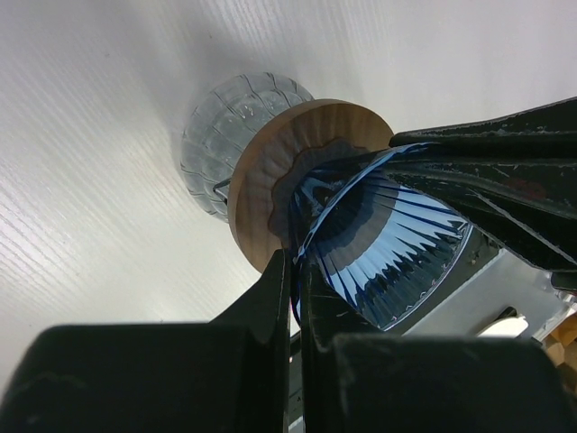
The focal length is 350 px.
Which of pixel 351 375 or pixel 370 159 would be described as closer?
pixel 351 375

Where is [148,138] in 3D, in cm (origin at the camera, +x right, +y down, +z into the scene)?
(-9.3, -5.1, 22.6)

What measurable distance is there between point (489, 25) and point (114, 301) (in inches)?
15.91

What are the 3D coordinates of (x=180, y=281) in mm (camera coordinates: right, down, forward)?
(-92, 53, 288)

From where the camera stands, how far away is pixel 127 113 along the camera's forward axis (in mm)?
214

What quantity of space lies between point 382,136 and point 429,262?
0.067m

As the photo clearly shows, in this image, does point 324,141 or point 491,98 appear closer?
point 324,141

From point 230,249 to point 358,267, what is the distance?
14.0cm

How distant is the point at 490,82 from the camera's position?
14.14 inches

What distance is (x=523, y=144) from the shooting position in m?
0.111

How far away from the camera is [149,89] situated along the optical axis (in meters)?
0.213

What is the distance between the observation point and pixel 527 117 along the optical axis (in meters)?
0.113

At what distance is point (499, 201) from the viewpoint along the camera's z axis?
131 millimetres

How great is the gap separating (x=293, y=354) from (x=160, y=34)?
0.628 ft

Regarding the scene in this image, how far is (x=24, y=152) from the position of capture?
7.78 inches

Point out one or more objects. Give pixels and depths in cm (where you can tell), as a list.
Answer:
- dripper (388,253): 18.5 cm
- glass pitcher (229,126)
- brown ring (269,180)

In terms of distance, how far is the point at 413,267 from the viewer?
0.180 metres

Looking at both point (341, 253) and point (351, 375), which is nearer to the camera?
point (351, 375)
